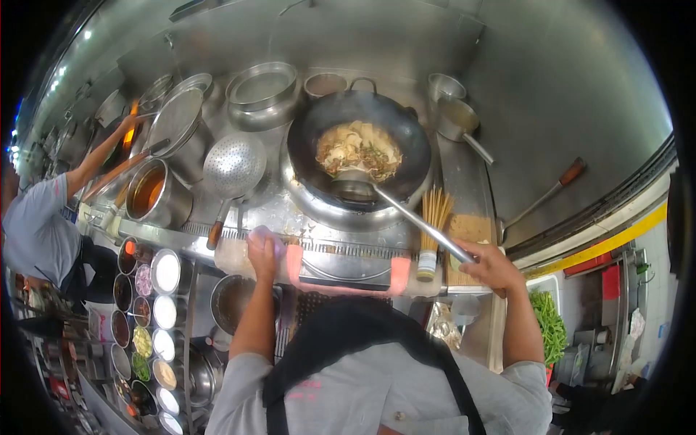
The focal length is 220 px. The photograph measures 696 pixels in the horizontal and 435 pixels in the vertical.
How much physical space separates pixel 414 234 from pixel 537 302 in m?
0.687

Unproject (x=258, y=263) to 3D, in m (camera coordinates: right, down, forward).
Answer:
(-0.222, 0.106, 0.545)

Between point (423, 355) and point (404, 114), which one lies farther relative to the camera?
point (404, 114)

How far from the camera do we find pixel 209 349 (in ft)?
2.583

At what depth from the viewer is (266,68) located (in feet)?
2.438

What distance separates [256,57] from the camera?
82.1cm

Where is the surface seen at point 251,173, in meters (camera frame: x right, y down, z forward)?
(-0.334, -0.178, 0.741)

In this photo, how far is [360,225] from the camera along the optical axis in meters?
0.733

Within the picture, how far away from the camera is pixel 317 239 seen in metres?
0.702

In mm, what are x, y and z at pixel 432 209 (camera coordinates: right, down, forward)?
(278, -43, 658)

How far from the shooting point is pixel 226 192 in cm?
69.6

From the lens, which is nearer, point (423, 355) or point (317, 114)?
point (423, 355)

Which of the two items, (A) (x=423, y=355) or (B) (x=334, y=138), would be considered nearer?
(A) (x=423, y=355)

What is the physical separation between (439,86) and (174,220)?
4.169 ft

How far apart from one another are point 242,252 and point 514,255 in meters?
0.817

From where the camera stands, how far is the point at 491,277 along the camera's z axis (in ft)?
1.123

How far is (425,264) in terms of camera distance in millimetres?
585

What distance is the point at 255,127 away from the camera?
33.51 inches

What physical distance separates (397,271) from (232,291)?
2.239 feet

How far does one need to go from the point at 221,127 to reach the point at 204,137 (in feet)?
1.062

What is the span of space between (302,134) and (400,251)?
0.485m
